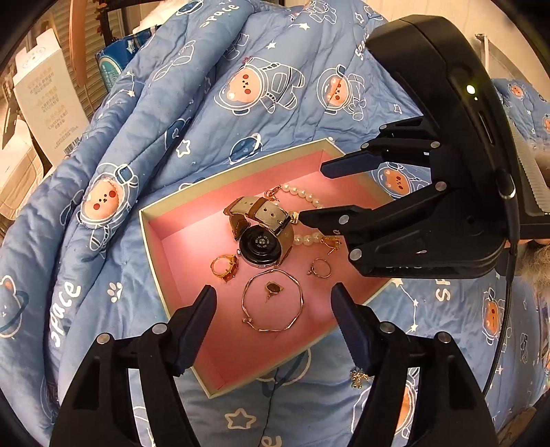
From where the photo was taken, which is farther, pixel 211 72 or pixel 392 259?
pixel 211 72

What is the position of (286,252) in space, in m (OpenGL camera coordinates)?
(0.009, -0.016, -0.165)

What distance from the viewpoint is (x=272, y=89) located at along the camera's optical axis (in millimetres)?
213

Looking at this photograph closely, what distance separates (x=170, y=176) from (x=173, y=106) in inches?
3.23

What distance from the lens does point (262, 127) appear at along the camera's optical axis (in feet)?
0.82

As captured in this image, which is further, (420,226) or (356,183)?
(356,183)

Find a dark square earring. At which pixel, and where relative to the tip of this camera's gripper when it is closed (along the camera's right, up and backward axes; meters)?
(274,287), offset (0.000, -0.011, -0.038)

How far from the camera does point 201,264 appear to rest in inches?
7.06

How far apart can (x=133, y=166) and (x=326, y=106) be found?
267 millimetres

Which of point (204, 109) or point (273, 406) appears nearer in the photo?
point (273, 406)

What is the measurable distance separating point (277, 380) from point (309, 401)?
0.104ft

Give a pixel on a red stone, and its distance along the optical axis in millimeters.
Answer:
(225,268), 178 millimeters

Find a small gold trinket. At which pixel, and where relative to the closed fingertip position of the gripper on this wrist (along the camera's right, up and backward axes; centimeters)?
(359, 376), offset (6.9, -8.2, 0.0)

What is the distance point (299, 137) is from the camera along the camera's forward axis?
27.7cm

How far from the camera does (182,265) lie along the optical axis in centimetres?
17.7

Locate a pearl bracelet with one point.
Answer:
[304, 192]

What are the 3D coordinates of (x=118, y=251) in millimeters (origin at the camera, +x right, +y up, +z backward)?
(-162, -21, -173)

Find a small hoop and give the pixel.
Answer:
(319, 268)

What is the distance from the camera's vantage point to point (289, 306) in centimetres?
16.5

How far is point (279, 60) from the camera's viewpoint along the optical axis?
194 mm

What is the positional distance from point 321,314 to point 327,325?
0.036 ft

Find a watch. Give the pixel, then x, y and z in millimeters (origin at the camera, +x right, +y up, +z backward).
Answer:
[260,242], at (-13, -10, -183)

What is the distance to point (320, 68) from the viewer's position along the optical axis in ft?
0.74
